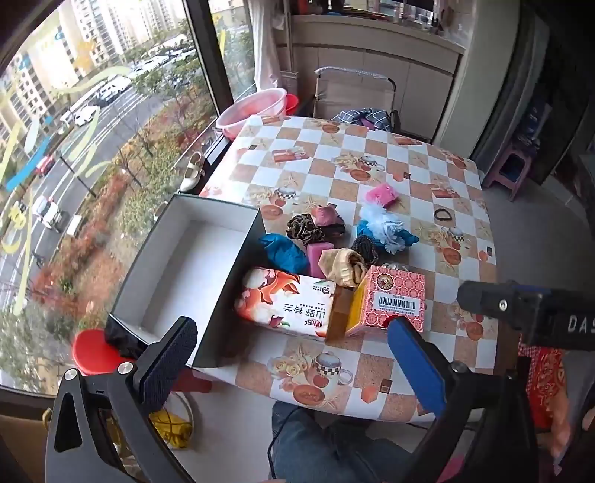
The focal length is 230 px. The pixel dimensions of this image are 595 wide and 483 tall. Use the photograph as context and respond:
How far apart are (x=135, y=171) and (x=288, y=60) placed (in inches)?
48.00

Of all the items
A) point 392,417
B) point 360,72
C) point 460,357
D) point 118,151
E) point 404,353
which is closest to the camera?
point 404,353

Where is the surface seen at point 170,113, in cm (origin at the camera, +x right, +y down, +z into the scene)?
(-59.5, -68.3, 84.7)

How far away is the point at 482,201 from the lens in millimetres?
484

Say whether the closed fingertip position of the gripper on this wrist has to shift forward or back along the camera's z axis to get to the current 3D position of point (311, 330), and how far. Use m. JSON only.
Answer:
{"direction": "forward", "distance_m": 0.201}

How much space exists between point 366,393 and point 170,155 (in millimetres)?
1229

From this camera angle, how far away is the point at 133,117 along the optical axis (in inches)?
26.50

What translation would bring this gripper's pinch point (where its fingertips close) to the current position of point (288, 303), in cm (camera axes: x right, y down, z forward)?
(-0.6, 4.3, 21.7)

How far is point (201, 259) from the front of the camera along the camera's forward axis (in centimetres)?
46.4

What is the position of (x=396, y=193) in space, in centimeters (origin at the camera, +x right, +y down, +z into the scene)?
(26.9, -15.6, 53.2)

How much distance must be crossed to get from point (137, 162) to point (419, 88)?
165.8 cm

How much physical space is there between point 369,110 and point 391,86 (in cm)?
20.4

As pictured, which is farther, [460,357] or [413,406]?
[460,357]

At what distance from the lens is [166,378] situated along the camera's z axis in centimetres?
7.5

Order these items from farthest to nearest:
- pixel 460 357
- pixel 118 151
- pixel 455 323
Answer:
1. pixel 118 151
2. pixel 455 323
3. pixel 460 357

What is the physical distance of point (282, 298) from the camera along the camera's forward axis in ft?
1.154

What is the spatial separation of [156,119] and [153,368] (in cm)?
114.0

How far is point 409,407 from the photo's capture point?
295 millimetres

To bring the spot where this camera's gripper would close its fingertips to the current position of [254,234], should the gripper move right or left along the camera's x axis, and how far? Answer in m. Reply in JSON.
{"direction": "left", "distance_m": 0.062}

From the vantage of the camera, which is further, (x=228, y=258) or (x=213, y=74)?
(x=213, y=74)

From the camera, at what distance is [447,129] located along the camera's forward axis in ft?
3.438

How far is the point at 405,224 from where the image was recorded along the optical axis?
486mm

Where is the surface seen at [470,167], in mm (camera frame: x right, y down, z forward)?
(585, -283, 541)

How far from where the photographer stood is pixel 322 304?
1.132 feet

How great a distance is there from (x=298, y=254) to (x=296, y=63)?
1519 mm

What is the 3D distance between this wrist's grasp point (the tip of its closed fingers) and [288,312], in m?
0.220

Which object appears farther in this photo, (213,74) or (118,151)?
(213,74)
